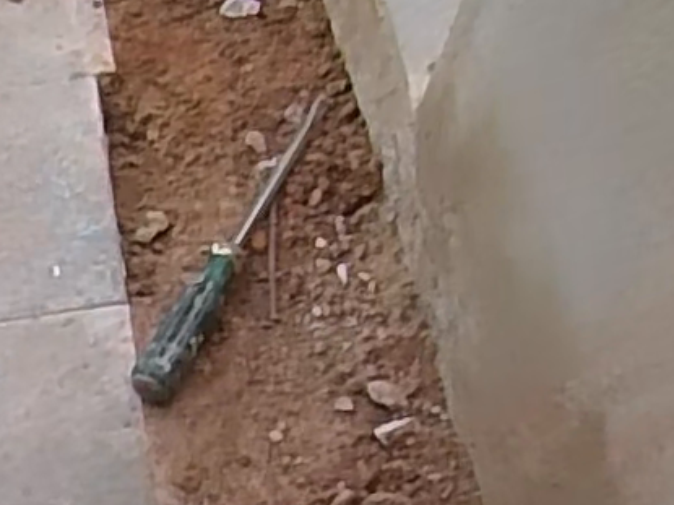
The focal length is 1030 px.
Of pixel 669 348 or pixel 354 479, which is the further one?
pixel 354 479

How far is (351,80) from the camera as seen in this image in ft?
2.002

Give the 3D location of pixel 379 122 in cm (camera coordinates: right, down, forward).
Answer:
(2.3, -7.1, 57.3)

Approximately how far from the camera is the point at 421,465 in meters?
0.486

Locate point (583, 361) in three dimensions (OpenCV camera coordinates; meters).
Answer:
(0.085, 0.038, 0.370)

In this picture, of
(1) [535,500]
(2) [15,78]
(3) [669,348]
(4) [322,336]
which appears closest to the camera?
(3) [669,348]

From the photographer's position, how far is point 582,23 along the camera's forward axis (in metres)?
0.346

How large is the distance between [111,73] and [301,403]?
0.231 meters

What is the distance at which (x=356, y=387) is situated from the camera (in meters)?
0.507

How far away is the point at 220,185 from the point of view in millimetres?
570

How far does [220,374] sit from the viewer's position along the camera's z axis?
0.501m

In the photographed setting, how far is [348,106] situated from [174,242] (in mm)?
131

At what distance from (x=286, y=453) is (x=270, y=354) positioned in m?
0.051

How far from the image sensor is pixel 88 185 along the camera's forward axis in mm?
541

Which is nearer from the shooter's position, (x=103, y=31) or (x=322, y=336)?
(x=322, y=336)

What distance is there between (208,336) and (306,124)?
0.150 metres

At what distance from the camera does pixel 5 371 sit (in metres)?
0.480

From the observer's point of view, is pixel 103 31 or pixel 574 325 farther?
pixel 103 31

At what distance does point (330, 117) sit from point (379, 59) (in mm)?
47

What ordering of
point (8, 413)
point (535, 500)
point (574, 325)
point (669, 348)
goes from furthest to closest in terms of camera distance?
point (8, 413)
point (535, 500)
point (574, 325)
point (669, 348)

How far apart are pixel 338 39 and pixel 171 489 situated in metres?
0.298

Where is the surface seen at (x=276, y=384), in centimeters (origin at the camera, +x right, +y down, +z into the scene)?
(-2.9, 6.4, 50.5)

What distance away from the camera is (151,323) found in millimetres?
523
